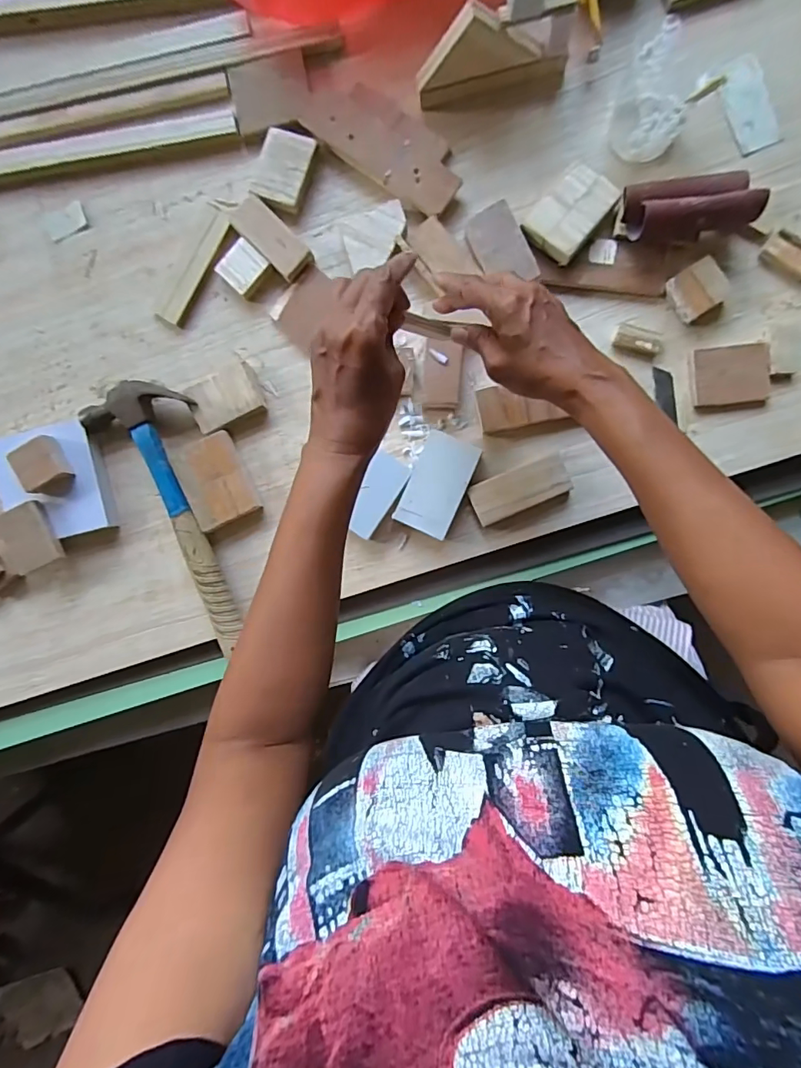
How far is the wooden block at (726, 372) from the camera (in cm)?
45.0
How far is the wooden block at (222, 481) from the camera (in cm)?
48.2
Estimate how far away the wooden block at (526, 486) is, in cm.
46.4
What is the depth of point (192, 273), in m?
0.481
